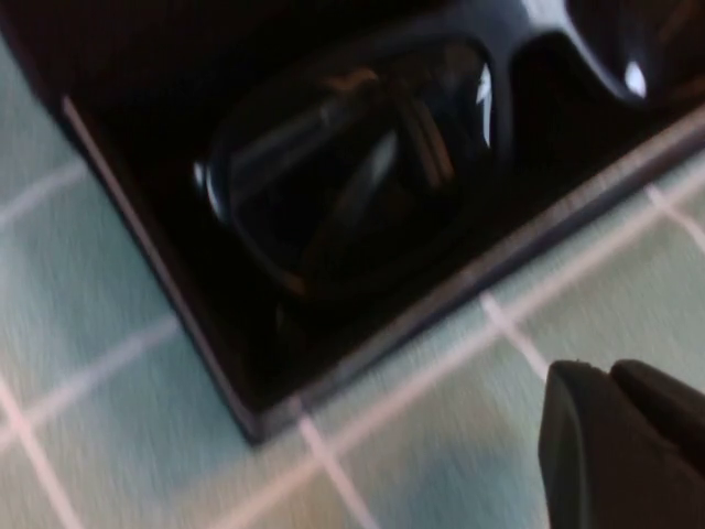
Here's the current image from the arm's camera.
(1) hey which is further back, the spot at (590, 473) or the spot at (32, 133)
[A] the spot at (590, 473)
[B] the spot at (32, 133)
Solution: B
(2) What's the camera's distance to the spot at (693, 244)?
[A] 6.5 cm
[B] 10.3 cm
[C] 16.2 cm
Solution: C
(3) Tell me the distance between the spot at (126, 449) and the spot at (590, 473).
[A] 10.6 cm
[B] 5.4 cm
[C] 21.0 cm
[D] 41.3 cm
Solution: A
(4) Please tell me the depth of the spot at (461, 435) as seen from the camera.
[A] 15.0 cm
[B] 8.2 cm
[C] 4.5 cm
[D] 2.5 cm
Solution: A
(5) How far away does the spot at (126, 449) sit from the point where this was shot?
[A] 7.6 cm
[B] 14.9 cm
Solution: B
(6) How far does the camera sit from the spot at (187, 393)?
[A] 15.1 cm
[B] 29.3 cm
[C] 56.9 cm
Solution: A
